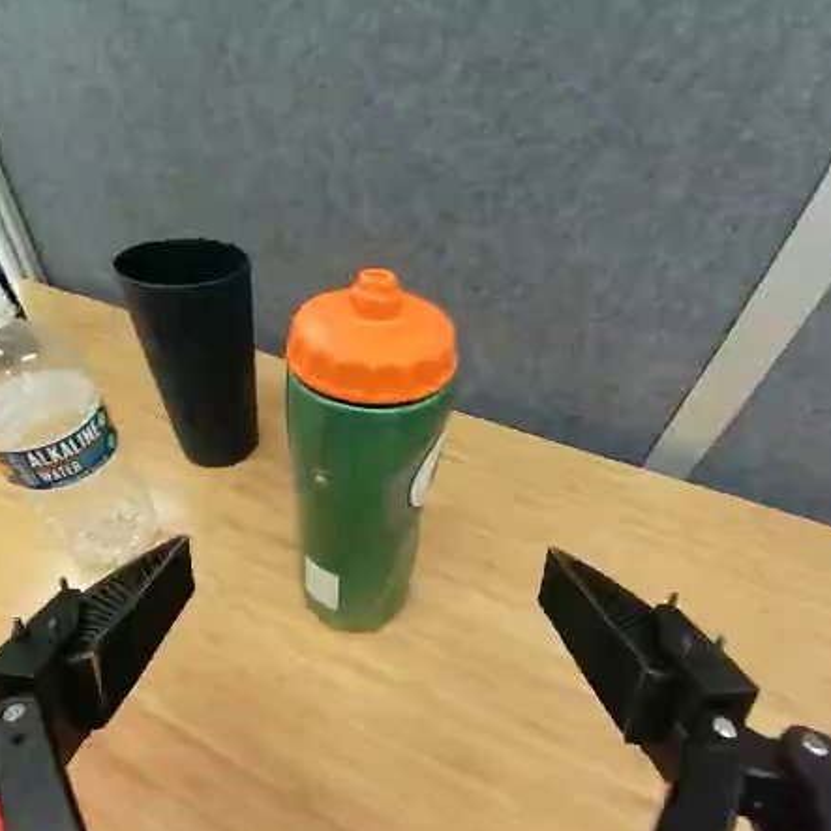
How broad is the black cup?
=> roughly 7.5 cm
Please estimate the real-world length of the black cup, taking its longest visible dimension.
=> roughly 17.4 cm
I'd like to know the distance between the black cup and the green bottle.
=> roughly 18.7 cm
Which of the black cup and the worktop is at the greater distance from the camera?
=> the black cup
